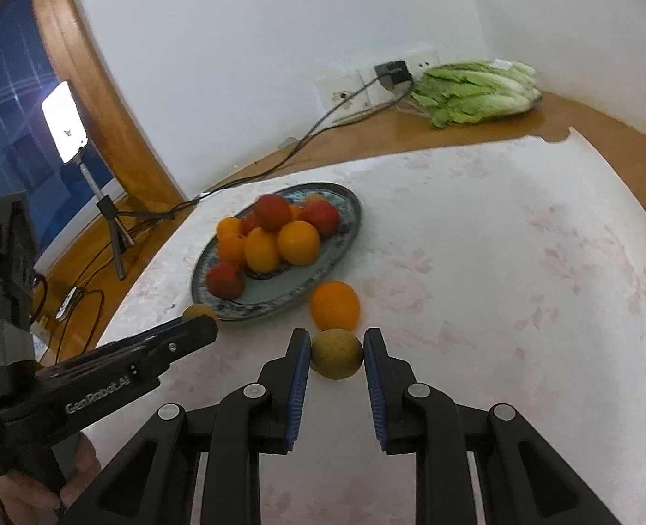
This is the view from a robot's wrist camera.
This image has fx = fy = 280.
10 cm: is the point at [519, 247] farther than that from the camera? Yep
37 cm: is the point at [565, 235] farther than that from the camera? Nope
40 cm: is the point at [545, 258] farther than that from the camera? Nope
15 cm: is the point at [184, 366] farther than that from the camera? Yep
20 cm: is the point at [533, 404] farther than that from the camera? Nope
